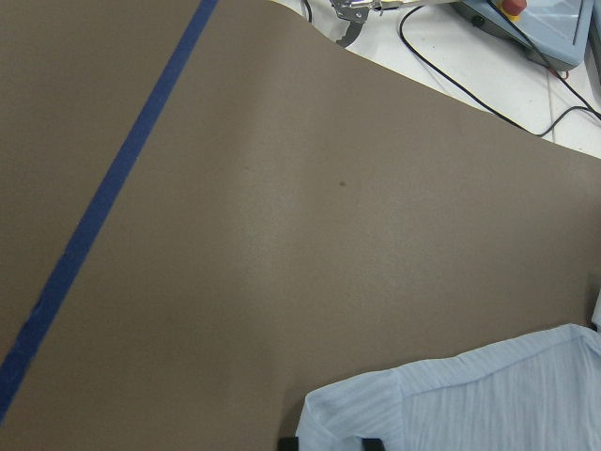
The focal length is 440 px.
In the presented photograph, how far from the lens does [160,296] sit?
208 mm

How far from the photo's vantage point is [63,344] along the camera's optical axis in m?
0.187

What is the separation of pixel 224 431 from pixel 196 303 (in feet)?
0.196

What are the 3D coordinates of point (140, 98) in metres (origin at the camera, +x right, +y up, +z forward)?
(-0.092, 0.075, 0.251)

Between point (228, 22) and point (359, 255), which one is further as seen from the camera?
point (228, 22)

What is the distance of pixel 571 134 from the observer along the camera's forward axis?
55.9 centimetres

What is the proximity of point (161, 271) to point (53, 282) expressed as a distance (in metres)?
0.046

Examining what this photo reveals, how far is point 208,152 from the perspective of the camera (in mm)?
250

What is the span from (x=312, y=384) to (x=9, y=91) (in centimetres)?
21.7

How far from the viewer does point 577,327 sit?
0.925 feet

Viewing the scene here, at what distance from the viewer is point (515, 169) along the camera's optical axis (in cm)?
33.1

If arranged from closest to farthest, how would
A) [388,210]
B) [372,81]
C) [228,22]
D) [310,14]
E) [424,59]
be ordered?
[388,210] < [228,22] < [372,81] < [310,14] < [424,59]

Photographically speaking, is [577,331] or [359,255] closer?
[359,255]

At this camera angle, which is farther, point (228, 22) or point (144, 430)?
point (228, 22)

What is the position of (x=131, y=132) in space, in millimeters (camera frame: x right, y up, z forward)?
(-93, 53, 240)

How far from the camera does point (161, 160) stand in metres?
0.239

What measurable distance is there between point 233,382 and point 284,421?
3.0 centimetres

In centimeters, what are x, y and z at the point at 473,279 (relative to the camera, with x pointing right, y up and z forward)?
(10.9, -3.2, 27.5)

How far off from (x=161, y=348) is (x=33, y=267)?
6.8 centimetres

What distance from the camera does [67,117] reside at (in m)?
0.231

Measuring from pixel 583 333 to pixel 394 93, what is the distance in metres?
0.206

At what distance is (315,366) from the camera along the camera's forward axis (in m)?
0.219

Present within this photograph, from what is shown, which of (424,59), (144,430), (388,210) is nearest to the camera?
(144,430)
